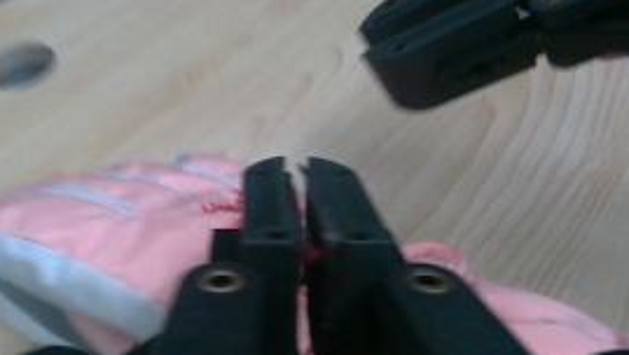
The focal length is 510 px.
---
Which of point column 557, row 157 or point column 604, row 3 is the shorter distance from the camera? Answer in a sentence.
The nearer one is point column 604, row 3.
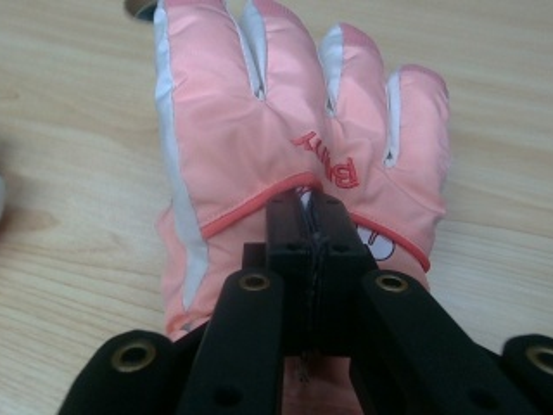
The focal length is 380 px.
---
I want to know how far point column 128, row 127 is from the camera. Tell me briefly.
Depth: 195 millimetres.
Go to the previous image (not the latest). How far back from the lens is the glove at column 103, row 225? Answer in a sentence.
The camera is 133 millimetres from the glove at column 103, row 225.
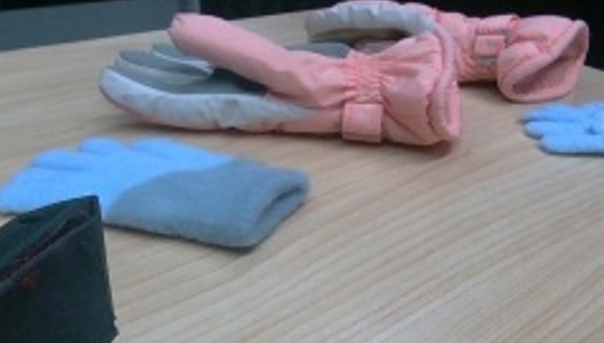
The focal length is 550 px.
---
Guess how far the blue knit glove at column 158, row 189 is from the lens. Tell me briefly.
Roughly 241 millimetres from the viewpoint.
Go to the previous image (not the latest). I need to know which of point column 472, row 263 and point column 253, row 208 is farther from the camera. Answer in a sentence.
It's point column 472, row 263.
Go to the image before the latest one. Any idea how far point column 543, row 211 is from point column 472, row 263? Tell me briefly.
Somewhere around 43 millimetres.
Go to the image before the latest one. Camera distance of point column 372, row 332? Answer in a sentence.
Point column 372, row 332 sits about 68 millimetres away.
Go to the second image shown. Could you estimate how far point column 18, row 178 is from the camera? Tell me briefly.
Maybe 181 millimetres.
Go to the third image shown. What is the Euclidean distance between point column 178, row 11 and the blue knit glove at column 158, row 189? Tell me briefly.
Roughly 1669 millimetres.
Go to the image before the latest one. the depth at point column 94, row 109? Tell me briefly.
202 millimetres or so.
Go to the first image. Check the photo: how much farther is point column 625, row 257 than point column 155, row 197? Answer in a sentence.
Point column 625, row 257 is farther by 97 millimetres.
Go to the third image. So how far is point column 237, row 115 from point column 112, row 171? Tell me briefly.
Roughly 78 millimetres.
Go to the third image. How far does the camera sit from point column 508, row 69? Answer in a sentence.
It's 369 millimetres away.
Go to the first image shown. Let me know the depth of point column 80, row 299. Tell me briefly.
Looks like 121 millimetres.
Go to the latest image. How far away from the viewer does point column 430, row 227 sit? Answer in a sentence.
I'd estimate 241 millimetres.
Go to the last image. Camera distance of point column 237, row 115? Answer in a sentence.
Point column 237, row 115 sits about 313 millimetres away.
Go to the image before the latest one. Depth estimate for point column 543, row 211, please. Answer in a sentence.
It's about 167 millimetres away.
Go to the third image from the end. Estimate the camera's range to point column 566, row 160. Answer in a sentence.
I'd say 297 millimetres.
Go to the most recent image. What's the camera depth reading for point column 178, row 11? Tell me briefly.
1796 millimetres.
